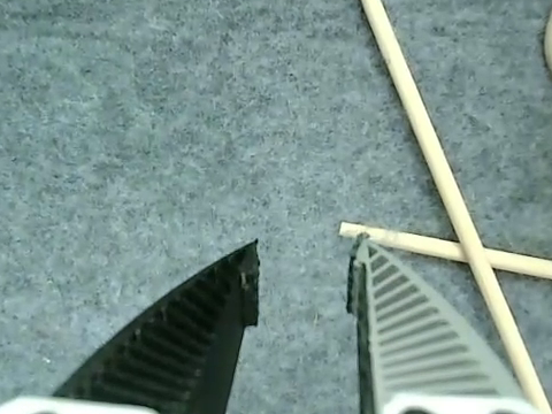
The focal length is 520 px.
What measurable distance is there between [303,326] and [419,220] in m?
0.05

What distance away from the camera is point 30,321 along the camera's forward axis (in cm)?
18.7

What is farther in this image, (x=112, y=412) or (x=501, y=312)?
(x=501, y=312)

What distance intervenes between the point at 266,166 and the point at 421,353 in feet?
0.31

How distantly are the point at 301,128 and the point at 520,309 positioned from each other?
0.09 metres

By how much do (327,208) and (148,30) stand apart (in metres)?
0.08

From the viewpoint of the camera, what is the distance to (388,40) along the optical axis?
160 mm

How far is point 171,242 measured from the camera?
0.586ft

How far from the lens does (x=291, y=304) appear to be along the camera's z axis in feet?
0.58

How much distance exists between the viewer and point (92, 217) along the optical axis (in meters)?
0.18

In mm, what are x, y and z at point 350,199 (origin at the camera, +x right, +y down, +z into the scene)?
(24, -2, 172)

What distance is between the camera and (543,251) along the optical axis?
0.17 metres

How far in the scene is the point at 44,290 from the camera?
186 millimetres

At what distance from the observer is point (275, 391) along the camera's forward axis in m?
0.18

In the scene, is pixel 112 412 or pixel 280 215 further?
pixel 280 215

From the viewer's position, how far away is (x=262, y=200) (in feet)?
0.57

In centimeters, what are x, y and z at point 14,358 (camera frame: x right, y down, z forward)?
(-9.4, 5.4, 19.0)

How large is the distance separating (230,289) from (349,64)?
86 mm

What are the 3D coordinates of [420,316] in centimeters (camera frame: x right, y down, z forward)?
(2.8, 2.1, 10.2)

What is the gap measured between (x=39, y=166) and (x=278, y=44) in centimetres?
9.3

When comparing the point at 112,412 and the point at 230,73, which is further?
the point at 230,73
